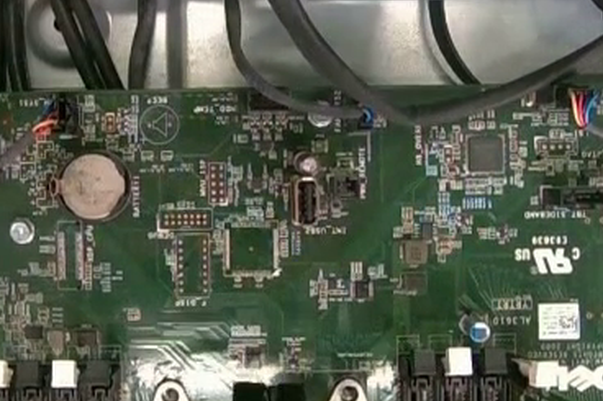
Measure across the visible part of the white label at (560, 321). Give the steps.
Real span ≈ 1.3 cm
Opposite edges: (538, 321), (579, 321)
Span in the image = 579 - 538 = 41 px
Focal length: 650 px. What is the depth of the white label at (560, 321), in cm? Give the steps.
Distance from the camera = focal length · real span / span in the image = 650 · 1.3 / 41 = 20.6 cm
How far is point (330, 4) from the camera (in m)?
0.218
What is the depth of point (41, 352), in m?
0.204
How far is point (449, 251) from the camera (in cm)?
20.2
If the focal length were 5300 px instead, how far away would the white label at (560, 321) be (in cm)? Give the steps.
Distance from the camera = focal length · real span / span in the image = 5300 · 1.3 / 41 = 168.0 cm
